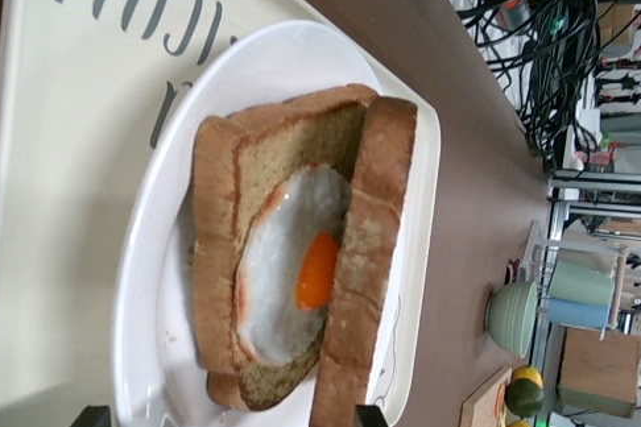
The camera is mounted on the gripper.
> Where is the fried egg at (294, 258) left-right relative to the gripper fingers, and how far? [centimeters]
2.2 cm to the right
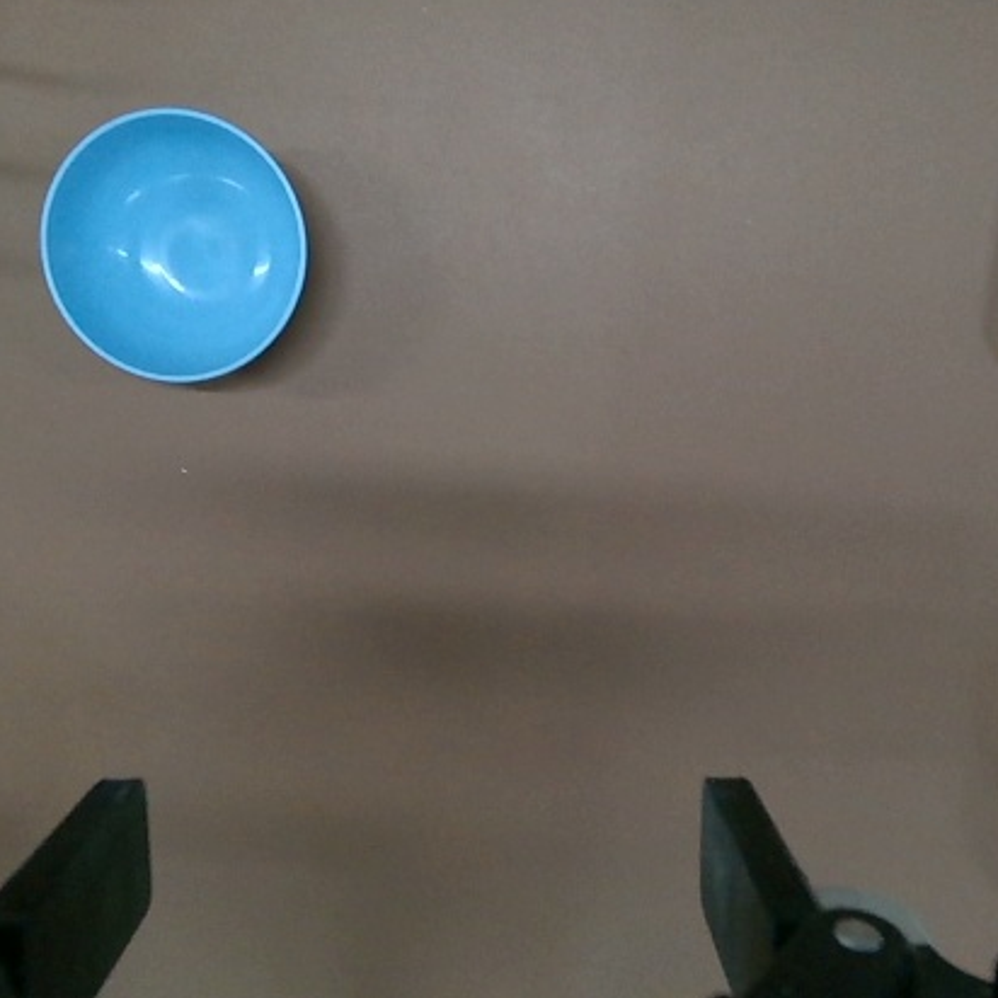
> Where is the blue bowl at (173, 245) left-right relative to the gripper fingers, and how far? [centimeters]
16.0 cm to the left
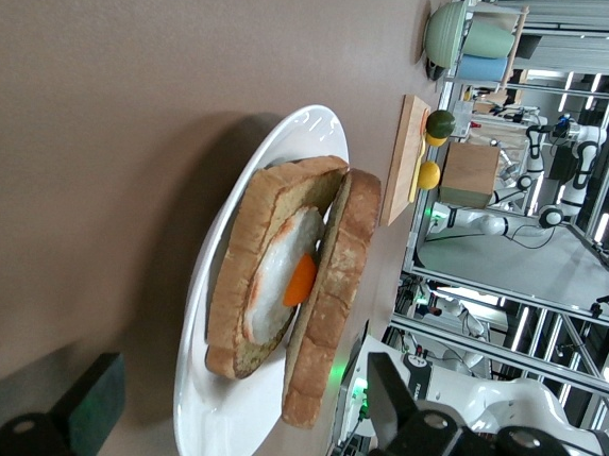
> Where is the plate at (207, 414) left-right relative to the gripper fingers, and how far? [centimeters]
2.5 cm to the left
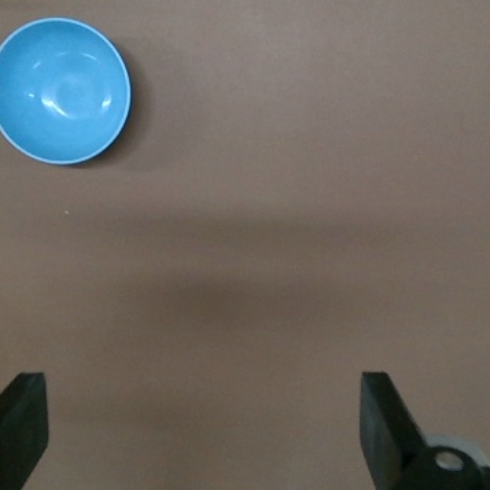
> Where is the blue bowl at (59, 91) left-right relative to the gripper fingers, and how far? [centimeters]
17.0 cm to the left
